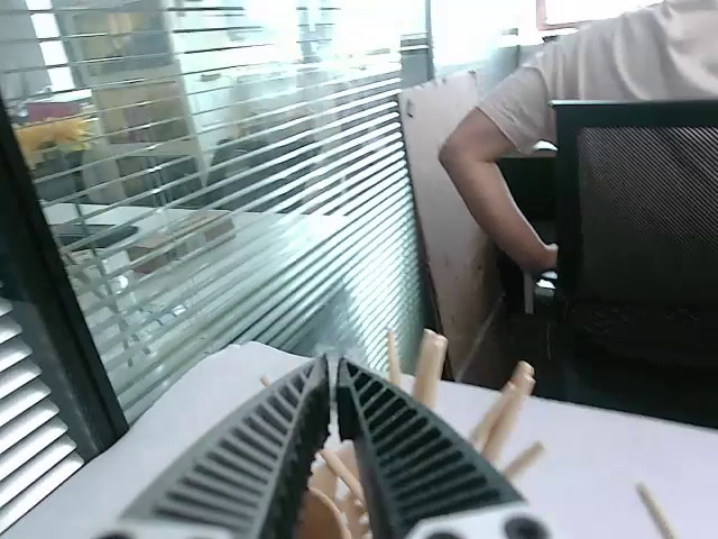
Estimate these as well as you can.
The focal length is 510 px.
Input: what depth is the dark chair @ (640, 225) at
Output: 708 millimetres.
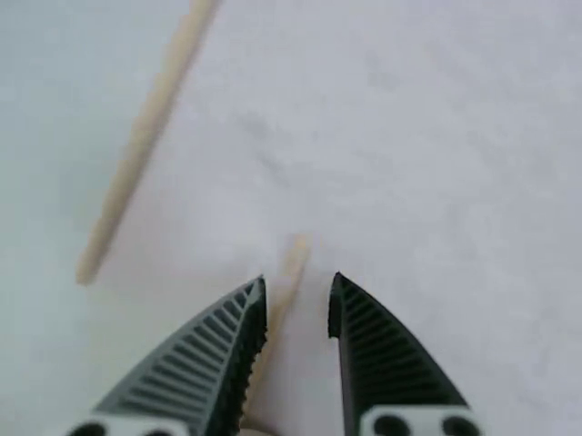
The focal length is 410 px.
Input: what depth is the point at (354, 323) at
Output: 109 millimetres.
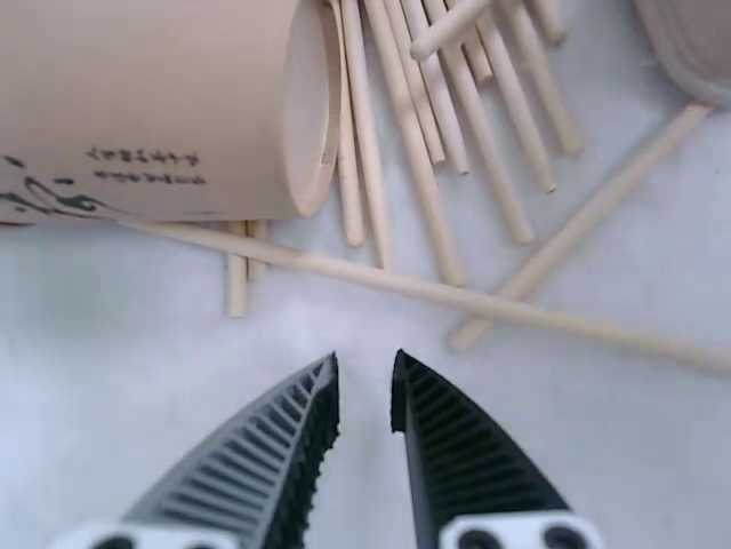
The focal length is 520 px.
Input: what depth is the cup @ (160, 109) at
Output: 106 millimetres.
